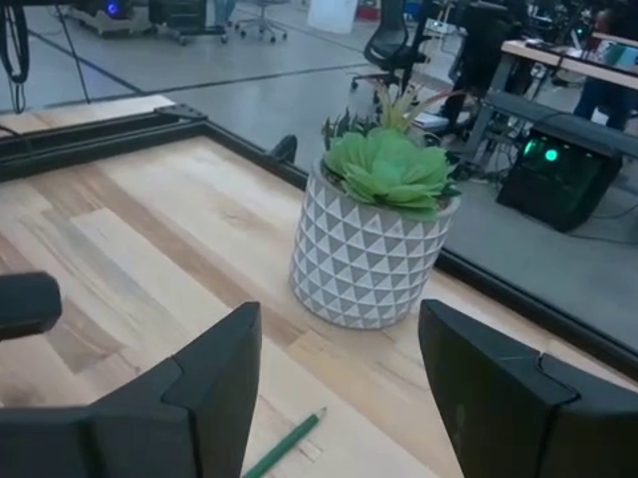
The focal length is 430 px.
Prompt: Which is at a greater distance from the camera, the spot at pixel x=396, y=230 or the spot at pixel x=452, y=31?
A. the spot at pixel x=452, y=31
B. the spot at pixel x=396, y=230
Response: A.

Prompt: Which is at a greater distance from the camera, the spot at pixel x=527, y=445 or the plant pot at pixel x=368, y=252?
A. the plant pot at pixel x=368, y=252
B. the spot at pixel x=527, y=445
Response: A.

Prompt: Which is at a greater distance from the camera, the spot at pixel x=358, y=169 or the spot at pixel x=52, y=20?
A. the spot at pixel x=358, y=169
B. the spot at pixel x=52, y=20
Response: B.

